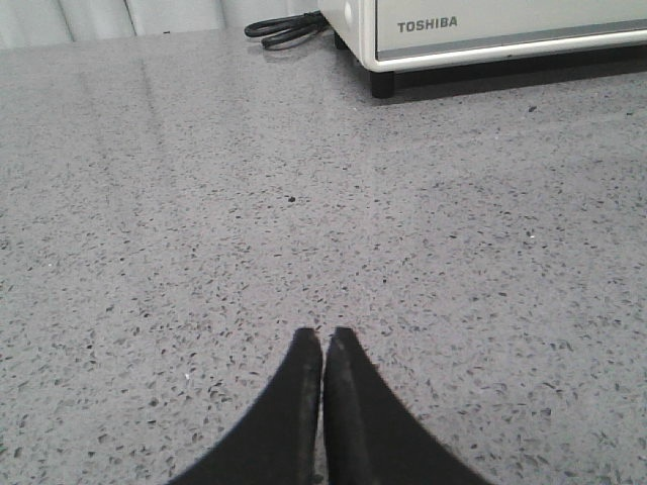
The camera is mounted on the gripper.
> What is the distance between the camera and the point at column 580, row 411?
roughly 5.9 inches
> What's the camera depth reading for the point at column 573, row 84?
roughly 14.3 inches
> Tell me if the point at column 527, row 275 is beyond 10 inches from the camera. Return a boolean.
false
> Which of these is closer to the viewer: the point at column 178, row 128 or the point at column 531, row 365?
the point at column 531, row 365
> Depth of the point at column 74, row 432 from the viewer?
roughly 6.2 inches
> Give me the range from the camera to the point at column 358, row 362.
roughly 3.7 inches
